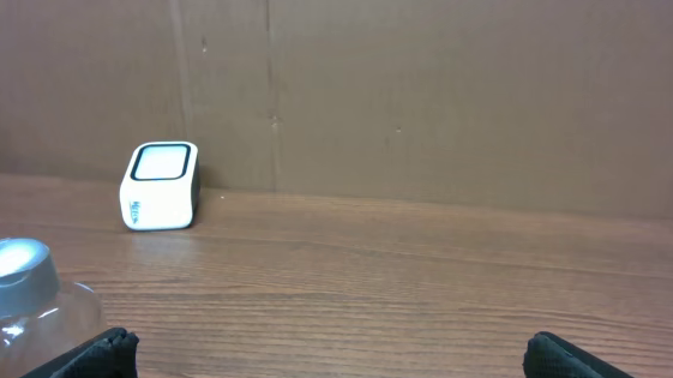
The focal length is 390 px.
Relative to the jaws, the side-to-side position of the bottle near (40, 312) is 139 mm left.
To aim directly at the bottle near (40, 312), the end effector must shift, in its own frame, down.
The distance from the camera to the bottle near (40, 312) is 178 mm.
